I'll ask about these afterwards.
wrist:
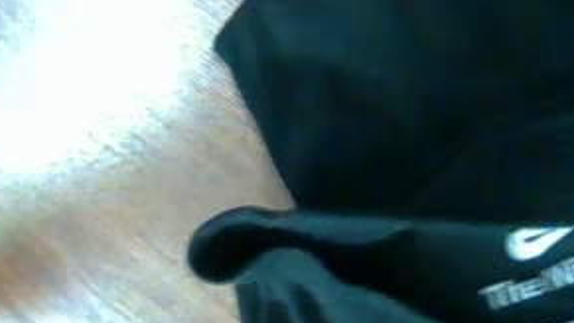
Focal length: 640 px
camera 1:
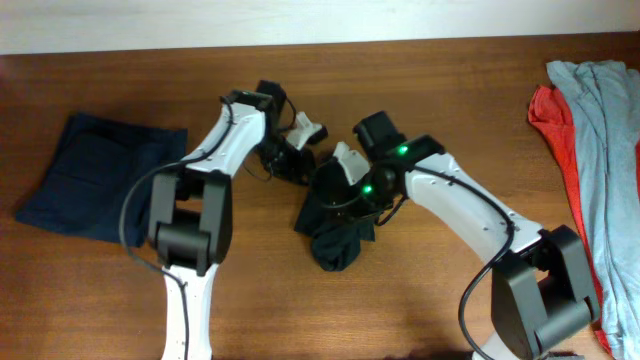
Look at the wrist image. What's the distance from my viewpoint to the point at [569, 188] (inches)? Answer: ~5.9 inches
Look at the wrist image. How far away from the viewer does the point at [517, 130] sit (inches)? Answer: ~6.1 inches
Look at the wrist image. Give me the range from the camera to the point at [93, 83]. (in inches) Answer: ~9.4 inches
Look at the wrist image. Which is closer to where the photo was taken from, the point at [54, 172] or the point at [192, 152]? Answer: the point at [192, 152]
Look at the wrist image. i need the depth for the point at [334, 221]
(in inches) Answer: ~6.9 inches
